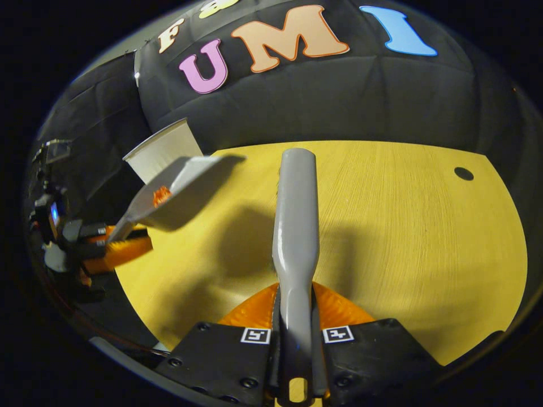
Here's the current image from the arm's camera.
- How far does point (x=248, y=335) lie from the point of view of this shot?
- From the viewpoint of this photo, point (x=248, y=335) is 2.4 in away.
- How far does point (x=276, y=341) lie from the point of view of this shot?
- From the viewpoint of this photo, point (x=276, y=341) is 2.4 in away.
- How far does point (x=170, y=91) lie from the point of view of this shot?
- From the viewpoint of this photo, point (x=170, y=91) is 20.3 in away.
- How far does point (x=323, y=332) lie from the point of view of this shot?
- From the viewpoint of this photo, point (x=323, y=332) is 2.4 in away.
- How far does point (x=285, y=328) lie from the point of view of this shot?
- From the viewpoint of this photo, point (x=285, y=328) is 3.2 in away.
